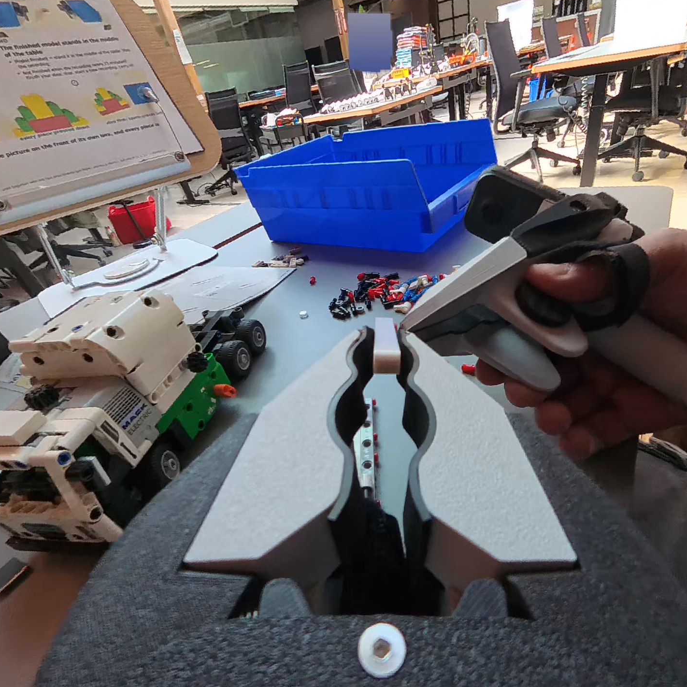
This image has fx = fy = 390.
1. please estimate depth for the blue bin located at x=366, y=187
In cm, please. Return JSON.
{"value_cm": 45.3}
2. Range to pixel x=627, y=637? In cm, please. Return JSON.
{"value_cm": 4.6}
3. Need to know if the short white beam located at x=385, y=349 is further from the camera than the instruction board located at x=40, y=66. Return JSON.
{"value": false}
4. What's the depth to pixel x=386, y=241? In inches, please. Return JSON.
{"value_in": 19.2}
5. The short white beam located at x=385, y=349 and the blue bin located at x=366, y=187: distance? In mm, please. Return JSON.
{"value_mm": 374}
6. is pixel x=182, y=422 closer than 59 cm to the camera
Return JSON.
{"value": true}
